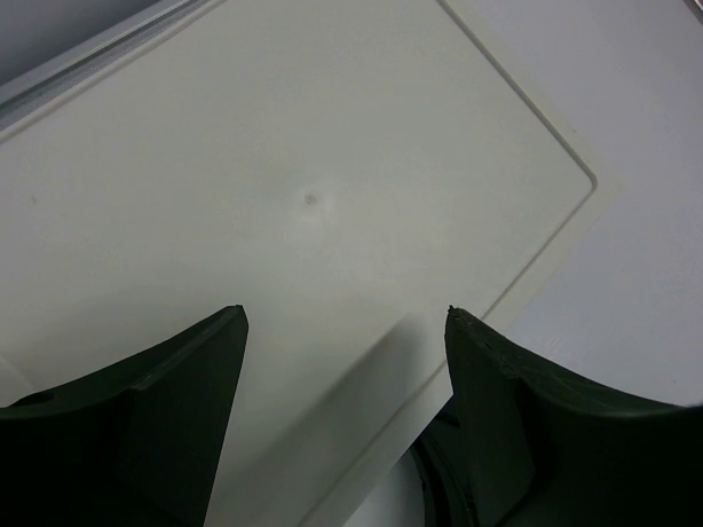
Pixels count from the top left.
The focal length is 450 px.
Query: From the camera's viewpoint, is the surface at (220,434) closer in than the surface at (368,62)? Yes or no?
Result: Yes.
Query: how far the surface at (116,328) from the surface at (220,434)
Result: 1.9 in.
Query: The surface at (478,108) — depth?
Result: 7.4 in.
